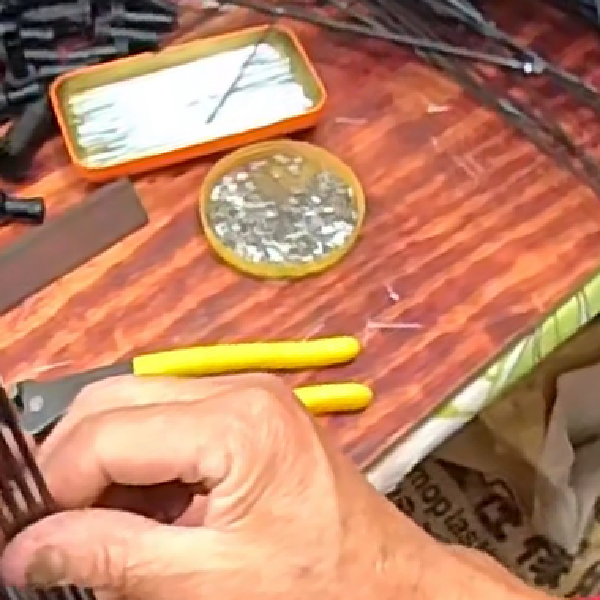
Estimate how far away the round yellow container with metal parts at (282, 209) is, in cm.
53.5
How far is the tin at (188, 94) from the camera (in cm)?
57.4
